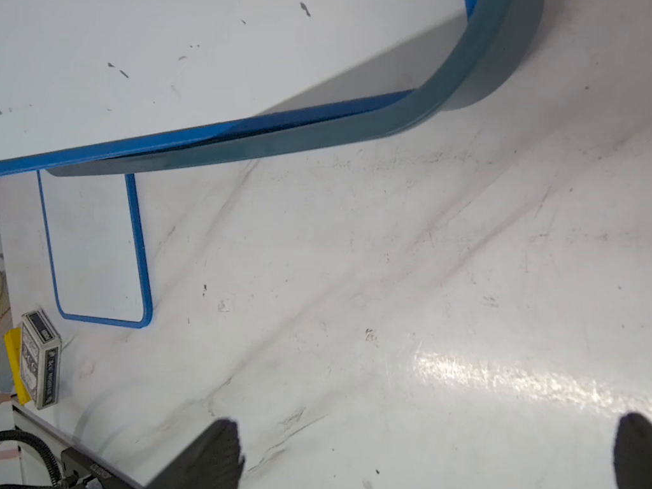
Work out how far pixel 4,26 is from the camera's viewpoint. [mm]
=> 224
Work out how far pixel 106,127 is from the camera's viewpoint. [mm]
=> 212
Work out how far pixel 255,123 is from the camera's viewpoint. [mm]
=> 179
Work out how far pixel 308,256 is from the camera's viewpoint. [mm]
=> 267
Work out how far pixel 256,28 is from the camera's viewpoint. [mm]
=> 167
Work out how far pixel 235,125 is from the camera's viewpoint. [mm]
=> 182
